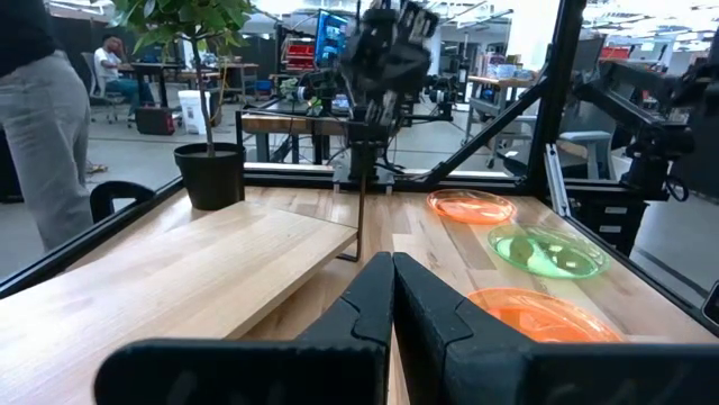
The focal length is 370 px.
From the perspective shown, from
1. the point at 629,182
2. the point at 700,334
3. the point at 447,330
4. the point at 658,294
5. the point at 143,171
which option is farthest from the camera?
the point at 143,171

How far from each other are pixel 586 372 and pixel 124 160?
441.4cm

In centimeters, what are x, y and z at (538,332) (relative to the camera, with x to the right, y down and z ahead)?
(17.7, 12.7, 36.3)

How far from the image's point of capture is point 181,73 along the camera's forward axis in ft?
15.836

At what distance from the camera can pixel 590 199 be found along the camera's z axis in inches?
30.82

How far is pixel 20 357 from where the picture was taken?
0.254 meters

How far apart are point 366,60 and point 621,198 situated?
64.8cm

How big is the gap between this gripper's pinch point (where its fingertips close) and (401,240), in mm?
448

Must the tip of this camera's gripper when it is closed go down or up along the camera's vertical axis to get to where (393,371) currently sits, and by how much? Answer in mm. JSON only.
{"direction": "down", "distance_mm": 124}

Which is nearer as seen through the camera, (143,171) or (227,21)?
(227,21)

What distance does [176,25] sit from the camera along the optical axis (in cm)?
50.0

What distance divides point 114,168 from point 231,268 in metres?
3.799

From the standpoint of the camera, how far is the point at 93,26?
4539 millimetres

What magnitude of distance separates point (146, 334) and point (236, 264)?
11.5 centimetres

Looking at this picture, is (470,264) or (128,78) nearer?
(470,264)

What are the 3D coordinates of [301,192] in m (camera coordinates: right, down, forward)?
(-0.122, -0.026, 0.734)

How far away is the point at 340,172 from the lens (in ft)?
2.600

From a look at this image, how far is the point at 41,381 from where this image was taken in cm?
23.5

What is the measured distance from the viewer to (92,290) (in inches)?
12.99

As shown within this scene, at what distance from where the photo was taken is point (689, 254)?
226.8 centimetres

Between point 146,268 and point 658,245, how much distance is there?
2970 mm

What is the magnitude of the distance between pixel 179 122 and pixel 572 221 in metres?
5.192

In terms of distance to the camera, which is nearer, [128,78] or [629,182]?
[629,182]

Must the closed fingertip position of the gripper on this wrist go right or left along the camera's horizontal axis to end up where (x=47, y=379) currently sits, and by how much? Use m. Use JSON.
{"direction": "left", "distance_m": 0.217}

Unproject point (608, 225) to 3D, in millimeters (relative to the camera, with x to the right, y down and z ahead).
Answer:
(557, 45, 816)

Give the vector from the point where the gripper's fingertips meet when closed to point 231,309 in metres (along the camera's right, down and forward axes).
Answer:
(-0.123, 0.071, 0.205)

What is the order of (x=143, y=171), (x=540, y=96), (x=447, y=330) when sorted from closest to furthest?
(x=447, y=330)
(x=540, y=96)
(x=143, y=171)
